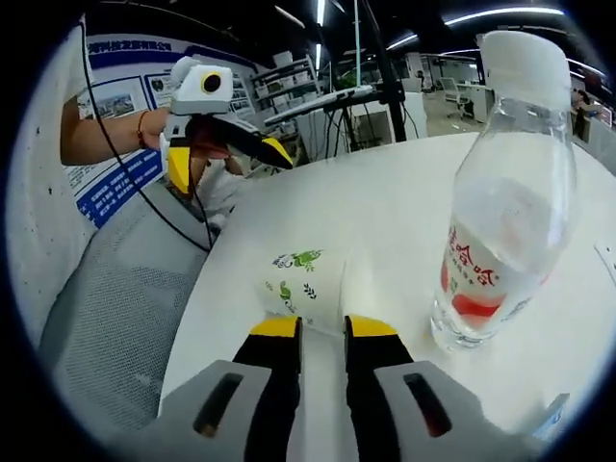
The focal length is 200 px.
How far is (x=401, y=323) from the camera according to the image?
140 mm

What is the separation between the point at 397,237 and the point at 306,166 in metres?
0.325

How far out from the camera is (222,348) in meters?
0.160

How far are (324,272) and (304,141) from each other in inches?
68.36

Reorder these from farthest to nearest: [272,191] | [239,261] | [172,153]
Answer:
1. [272,191]
2. [239,261]
3. [172,153]

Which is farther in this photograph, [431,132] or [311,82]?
[311,82]

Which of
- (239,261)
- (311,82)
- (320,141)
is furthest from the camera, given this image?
(311,82)

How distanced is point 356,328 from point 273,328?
0.042m

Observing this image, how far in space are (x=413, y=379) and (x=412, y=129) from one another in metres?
1.994

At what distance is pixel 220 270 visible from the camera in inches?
10.19

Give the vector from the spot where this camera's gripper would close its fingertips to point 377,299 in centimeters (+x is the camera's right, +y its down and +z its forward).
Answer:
(4.0, 1.1, 3.8)

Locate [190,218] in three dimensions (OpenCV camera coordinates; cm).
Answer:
(-22.7, -1.2, 30.6)

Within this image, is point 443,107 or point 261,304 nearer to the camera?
point 261,304

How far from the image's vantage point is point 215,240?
338 mm

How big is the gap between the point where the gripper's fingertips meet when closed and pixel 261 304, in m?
0.104

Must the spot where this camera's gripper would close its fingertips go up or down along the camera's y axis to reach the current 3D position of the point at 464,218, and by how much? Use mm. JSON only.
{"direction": "up", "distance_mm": 57}

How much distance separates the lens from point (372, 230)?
0.785ft

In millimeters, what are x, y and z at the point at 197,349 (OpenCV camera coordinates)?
(-133, 137, 161)

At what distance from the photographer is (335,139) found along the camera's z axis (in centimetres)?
162.4

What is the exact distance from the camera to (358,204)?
11.39 inches

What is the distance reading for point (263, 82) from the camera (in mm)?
3608

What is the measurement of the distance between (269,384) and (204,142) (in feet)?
0.881

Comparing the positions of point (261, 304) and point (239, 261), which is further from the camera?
point (239, 261)

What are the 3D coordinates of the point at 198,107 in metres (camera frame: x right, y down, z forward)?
(-0.142, -0.139, 0.179)

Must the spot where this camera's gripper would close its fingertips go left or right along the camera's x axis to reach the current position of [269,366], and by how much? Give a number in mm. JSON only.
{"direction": "left", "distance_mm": 30}

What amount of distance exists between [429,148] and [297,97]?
4.327 meters

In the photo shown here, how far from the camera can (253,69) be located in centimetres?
363.1
